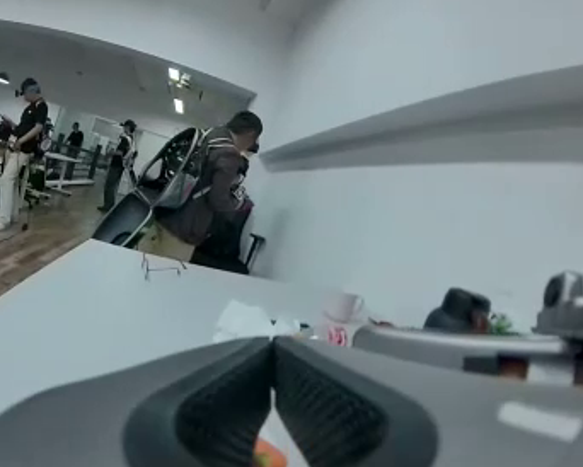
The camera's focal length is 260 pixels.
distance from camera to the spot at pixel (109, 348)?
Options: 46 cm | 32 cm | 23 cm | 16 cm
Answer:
32 cm
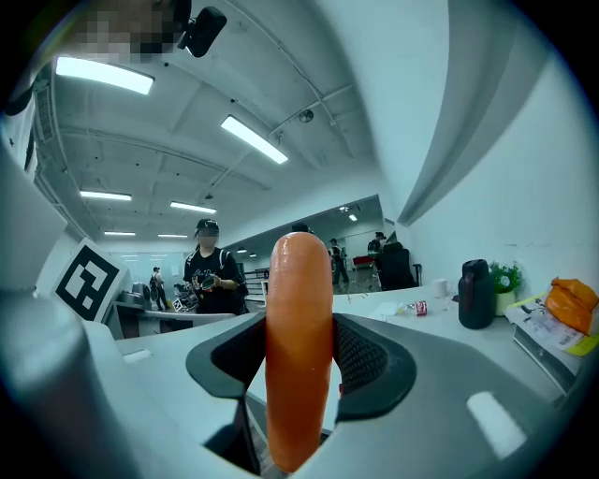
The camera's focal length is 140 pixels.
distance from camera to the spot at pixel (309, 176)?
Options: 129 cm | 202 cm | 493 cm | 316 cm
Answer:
316 cm
